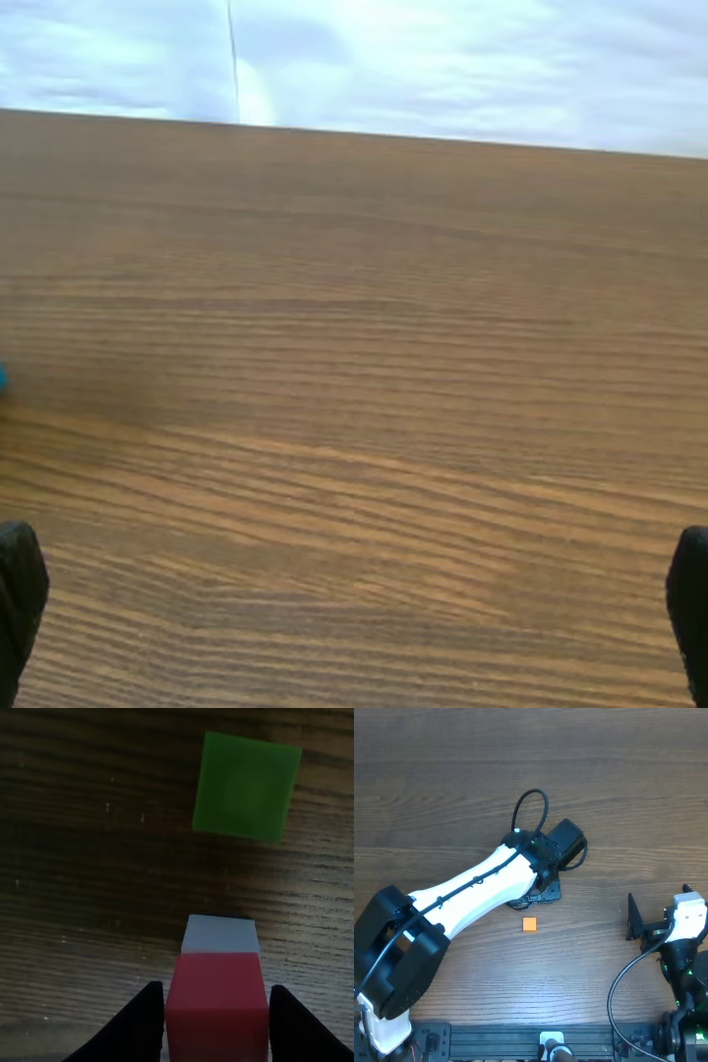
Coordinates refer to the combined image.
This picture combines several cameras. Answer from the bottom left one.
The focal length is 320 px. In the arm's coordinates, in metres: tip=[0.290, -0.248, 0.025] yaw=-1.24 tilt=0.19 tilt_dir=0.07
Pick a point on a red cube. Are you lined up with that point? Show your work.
Red cube: at (217, 1002)
Going straight down, the gripper lands at: (212, 1003)
Offset right in the picture: about 0.002 m
Offset up in the picture: about 0.011 m
Picture right, in the arm's axes = (cos(yaw), sin(yaw)) = (cos(-1.24), sin(-1.24)) = (0.325, -0.946)
Picture up, in the arm's axes = (-sin(yaw), cos(yaw)) = (0.946, 0.325)
Move = offset right * picture right + offset up * picture up = 0.002 * (0.325, -0.946) + 0.011 * (0.946, 0.325) = (0.011, 0.002) m
New position = tip + move = (0.290, -0.248) + (0.011, 0.002) = (0.301, -0.246) m
Distance to move = sqrt(0.011^2 + 0.002^2) = 0.011 m
Lined up (within 0.02 m)? 0.011 < 0.02, so yes
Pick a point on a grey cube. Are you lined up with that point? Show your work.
Grey cube: at (220, 934)
Going straight down, the gripper lands at: (212, 1003)
Offset right in the picture: about 0.003 m
Offset up in the picture: about 0.014 m
Picture right, in the arm's axes = (cos(yaw), sin(yaw)) = (cos(-1.24), sin(-1.24)) = (0.325, -0.946)
Picture up, in the arm's axes = (-sin(yaw), cos(yaw)) = (0.946, 0.325)
Move = offset right * picture right + offset up * picture up = 0.003 * (0.325, -0.946) + 0.014 * (0.946, 0.325) = (0.014, 0.002) m
New position = tip + move = (0.290, -0.248) + (0.014, 0.002) = (0.304, -0.246) m
Distance to move = sqrt(0.014^2 + 0.002^2) = 0.014 m
Lined up (within 0.02 m)? 0.014 < 0.02, so yes
